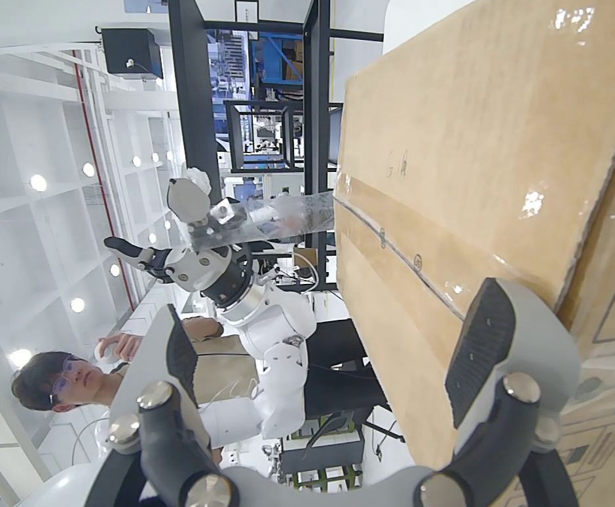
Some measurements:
Q1. The box at pixel column 488, row 154 is how far from the camera (centimeters)? No need to be exact. Digits only.
A1. 11

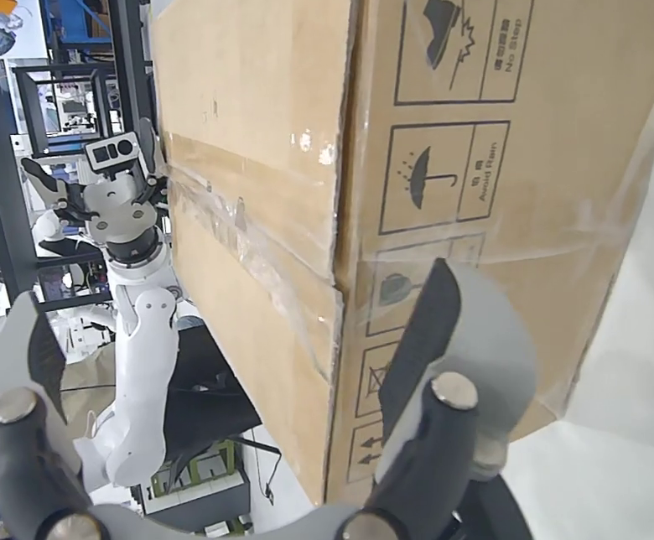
Q2. The spot at column 379, row 257 is how far from the camera (centimeters)? No need to be exact. Digits only.
A2. 14

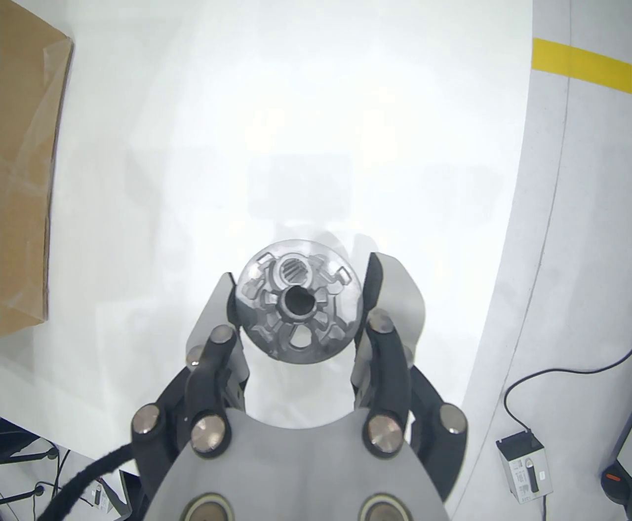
Q3. The metal hub at pixel column 298, row 316 is how far from the camera (centimeters)? No need to be exact. Digits only.
A3. 10

